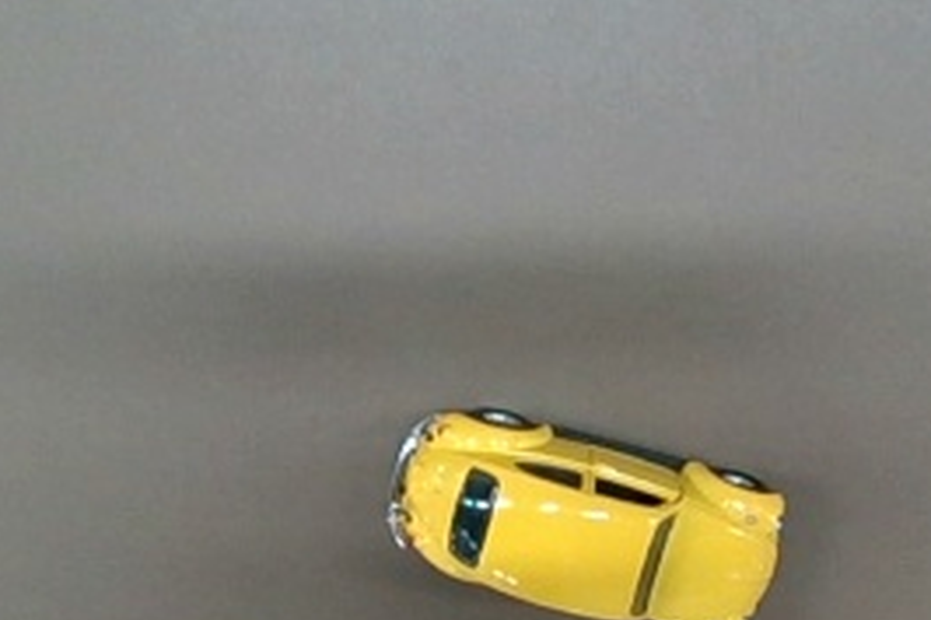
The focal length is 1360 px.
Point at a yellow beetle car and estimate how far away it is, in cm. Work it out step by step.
Position in the image: (561, 520)
Edge pixels: (397, 474), (773, 573)
Size in pixels = √((773 − 397)² + (573 − 474)²) = 389 px
Actual size ≈ 10.7 cm
Distance = focal length × actual size / size in pixels = 1360 × 10.7 / 389 = 37.4 cm
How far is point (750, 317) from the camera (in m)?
0.378
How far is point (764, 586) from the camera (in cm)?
37.9
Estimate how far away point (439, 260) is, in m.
0.374
